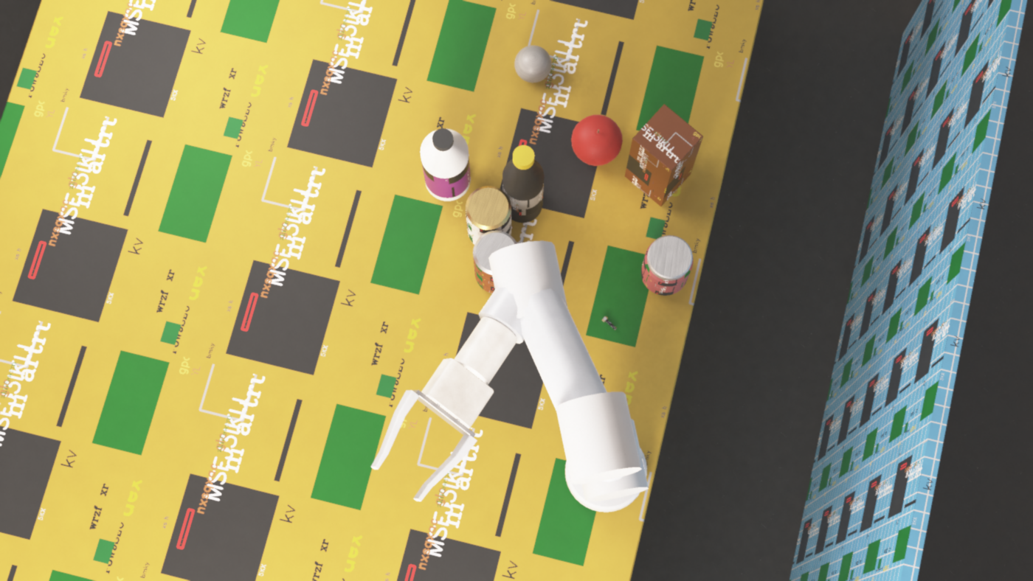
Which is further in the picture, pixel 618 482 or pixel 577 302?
pixel 577 302

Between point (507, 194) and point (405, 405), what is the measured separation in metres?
0.43

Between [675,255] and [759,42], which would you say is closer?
[675,255]

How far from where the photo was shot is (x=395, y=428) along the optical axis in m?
2.13

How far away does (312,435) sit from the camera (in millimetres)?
2462

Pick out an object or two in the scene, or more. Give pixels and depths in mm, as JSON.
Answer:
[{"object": "jar", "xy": [667, 265], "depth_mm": 2422}]

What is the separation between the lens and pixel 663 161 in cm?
237.7

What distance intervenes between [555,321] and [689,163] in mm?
428

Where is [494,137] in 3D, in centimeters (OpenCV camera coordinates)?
(-3.3, -23.4, 257.3)

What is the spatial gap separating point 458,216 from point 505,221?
14.5 centimetres

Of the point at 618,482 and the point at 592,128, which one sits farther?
the point at 592,128

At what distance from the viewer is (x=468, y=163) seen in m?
2.47

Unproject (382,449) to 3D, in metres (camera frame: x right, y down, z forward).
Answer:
(-0.170, 0.202, 2.135)

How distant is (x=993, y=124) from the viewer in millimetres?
2242

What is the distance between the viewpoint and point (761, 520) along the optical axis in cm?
307.6

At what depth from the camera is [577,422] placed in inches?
81.56

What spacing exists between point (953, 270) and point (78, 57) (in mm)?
1354

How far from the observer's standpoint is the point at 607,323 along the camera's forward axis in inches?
98.38
